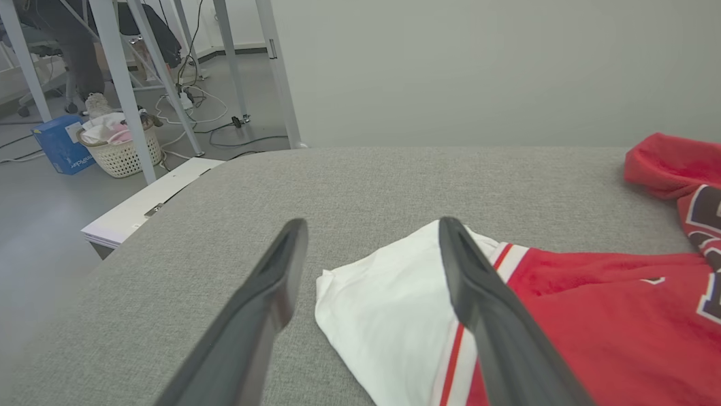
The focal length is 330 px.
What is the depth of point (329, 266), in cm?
25.5
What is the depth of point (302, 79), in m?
0.648
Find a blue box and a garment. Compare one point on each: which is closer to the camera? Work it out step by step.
Blue box: at (56, 134), depth ≈ 123.4 cm
Garment: at (667, 325), depth ≈ 15.7 cm
Compare the depths: 15.7 < 123.4
Answer: garment
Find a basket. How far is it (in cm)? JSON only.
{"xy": [116, 158], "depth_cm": 118.3}
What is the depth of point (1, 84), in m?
2.128
